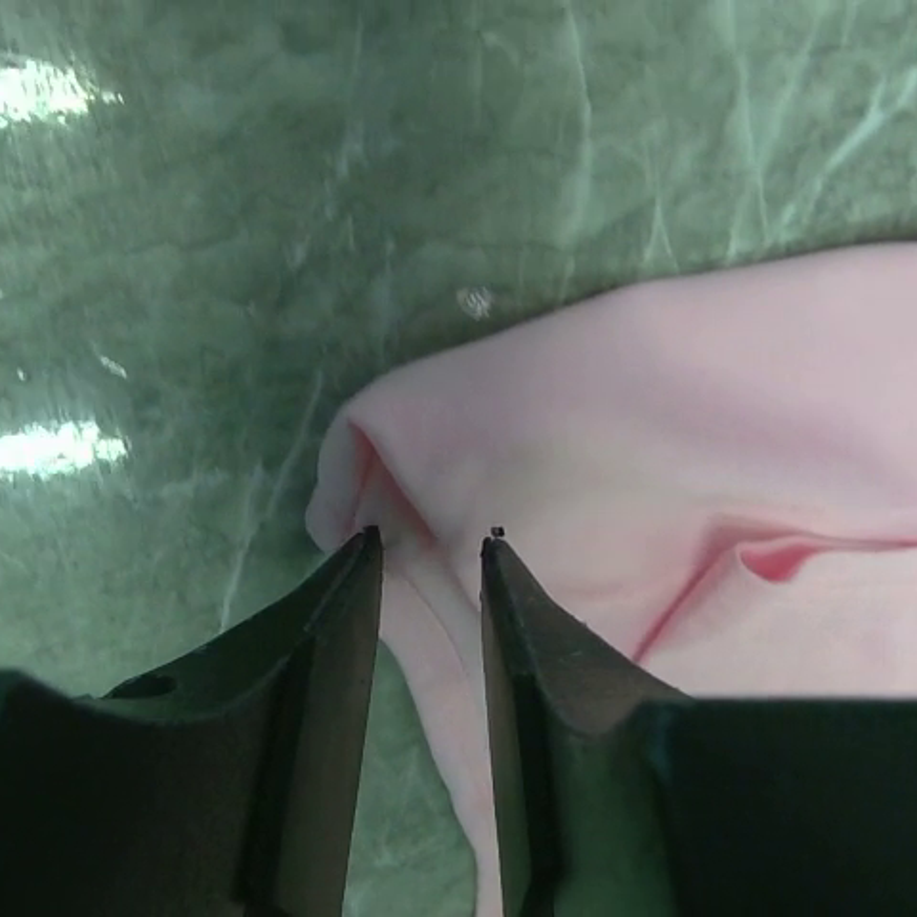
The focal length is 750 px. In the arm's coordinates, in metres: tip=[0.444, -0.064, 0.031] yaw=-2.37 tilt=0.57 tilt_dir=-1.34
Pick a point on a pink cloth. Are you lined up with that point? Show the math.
Pink cloth: pixel (788, 476)
Where the gripper would land: (412, 522)
Gap right in the picture ≈ 0.095 m
Gap up in the picture ≈ 0.001 m
Picture right, in the arm's axes = (cos(yaw), sin(yaw)) = (cos(-2.37), sin(-2.37)) = (-0.717, -0.697)
Picture up, in the arm's axes = (-sin(yaw), cos(yaw)) = (0.697, -0.717)
Move = gap right × picture right + gap up × picture up = 0.095 × (-0.717, -0.697) + 0.001 × (0.697, -0.717) = (-0.067, -0.067) m
Goal = tip + move = (0.444, -0.064) + (-0.067, -0.067) = (0.377, -0.131) m
Distance to move = √((-0.067)² + (-0.067)²) = 0.095 m
Lined up (within 0.02 m)? 0.095 ≥ 0.02, so no
